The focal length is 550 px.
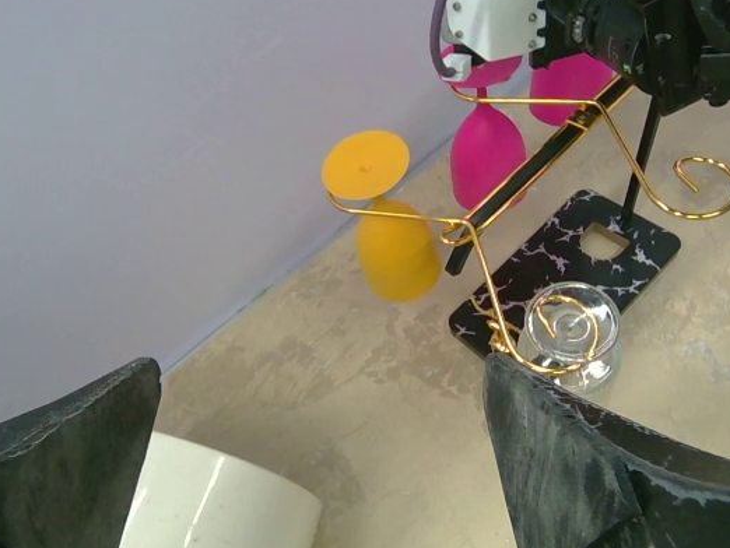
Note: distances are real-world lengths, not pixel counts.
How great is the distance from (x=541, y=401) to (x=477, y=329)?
54.3 centimetres

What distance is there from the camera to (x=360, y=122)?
2.356 feet

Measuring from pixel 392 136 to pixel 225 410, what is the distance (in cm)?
40.9

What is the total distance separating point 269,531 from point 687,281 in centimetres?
53.3

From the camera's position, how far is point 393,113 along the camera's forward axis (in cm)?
74.8

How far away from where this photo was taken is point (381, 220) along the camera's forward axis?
502mm

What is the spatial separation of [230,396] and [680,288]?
55.5 cm

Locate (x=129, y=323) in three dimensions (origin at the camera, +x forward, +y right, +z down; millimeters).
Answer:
(658, -290, 61)

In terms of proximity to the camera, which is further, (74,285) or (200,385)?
(200,385)

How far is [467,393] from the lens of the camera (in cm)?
62.1

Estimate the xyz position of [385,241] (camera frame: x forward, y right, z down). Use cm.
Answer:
(50.8, 1.9, -3.0)

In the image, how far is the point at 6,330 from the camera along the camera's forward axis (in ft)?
1.831

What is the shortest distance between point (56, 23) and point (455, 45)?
0.326 m

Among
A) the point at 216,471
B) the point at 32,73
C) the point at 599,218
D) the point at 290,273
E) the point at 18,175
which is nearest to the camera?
the point at 216,471

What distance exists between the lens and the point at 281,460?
62.7 cm

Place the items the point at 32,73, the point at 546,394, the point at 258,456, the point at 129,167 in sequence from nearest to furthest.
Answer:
the point at 546,394, the point at 32,73, the point at 129,167, the point at 258,456

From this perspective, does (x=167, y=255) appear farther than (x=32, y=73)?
Yes

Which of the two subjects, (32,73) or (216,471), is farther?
(32,73)

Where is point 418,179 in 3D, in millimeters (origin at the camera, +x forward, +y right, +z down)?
(808, 79, -139)

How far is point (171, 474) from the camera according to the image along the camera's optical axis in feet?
1.273

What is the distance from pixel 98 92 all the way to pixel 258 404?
1.284 feet

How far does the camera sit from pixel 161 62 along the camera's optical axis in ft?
1.674

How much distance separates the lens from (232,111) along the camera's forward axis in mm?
589
